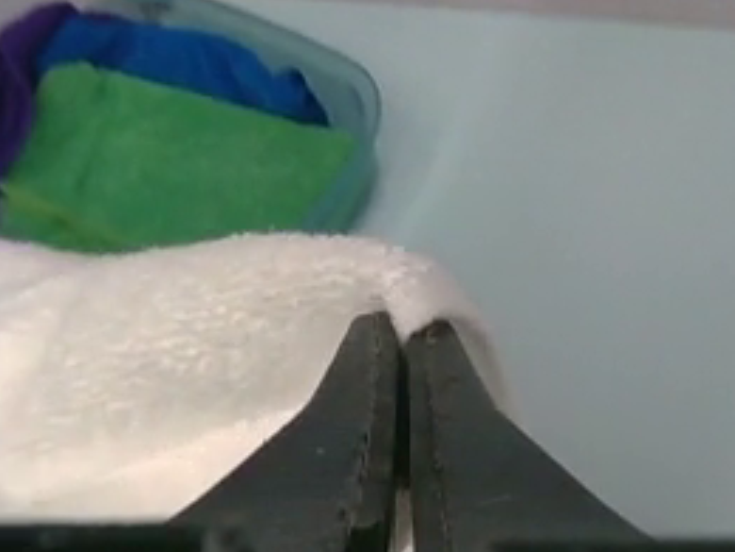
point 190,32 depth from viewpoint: 0.885 meters
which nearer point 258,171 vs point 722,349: Point 722,349
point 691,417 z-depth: 0.623 meters
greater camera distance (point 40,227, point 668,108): Point 40,227
